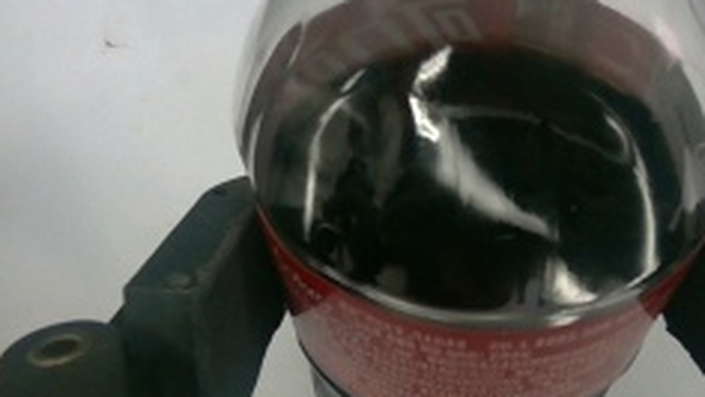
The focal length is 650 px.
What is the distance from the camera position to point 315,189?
0.071 meters

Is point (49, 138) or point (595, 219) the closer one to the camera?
point (595, 219)

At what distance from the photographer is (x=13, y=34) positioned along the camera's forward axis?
0.295m

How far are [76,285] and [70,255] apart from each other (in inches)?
0.48

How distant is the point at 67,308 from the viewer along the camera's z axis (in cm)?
21.6

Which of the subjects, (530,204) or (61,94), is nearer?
(530,204)

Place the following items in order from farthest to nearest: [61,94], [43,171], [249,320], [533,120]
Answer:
[61,94]
[43,171]
[249,320]
[533,120]

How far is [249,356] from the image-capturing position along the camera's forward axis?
85 millimetres

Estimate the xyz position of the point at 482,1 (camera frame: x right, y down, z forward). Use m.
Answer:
(0.013, -0.020, 0.065)

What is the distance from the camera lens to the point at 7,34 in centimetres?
29.5

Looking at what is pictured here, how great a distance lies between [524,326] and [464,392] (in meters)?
0.015

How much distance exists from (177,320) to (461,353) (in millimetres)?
30

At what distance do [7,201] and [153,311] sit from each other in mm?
202

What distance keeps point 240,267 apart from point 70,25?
25.3cm

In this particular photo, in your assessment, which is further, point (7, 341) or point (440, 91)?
point (7, 341)

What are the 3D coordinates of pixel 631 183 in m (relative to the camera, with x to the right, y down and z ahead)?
(0.029, -0.002, 0.065)

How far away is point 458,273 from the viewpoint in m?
0.065

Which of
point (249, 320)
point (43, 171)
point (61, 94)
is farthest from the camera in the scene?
point (61, 94)

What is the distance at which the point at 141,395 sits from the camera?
7.1 cm

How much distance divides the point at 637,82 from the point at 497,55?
0.050 ft

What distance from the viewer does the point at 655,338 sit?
0.181 metres

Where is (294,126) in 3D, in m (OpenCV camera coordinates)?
(-0.006, -0.008, 0.073)

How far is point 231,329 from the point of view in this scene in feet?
0.257
